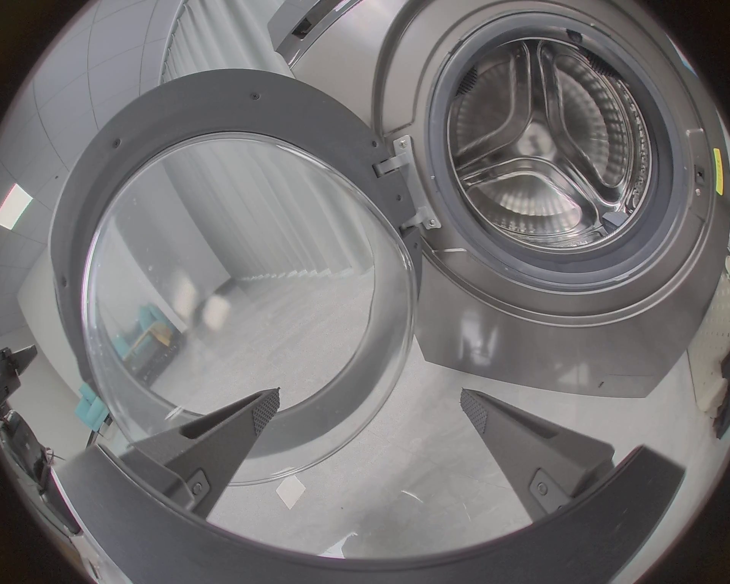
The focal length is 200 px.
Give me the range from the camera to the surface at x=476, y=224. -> 22.0 cm
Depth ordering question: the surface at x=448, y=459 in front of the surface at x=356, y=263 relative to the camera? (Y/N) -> Y
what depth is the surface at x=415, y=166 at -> 20.9 cm
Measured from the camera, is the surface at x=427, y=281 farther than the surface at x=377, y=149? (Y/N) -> Y
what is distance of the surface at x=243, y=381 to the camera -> 81.8 cm
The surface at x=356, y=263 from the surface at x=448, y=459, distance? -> 99.9 cm
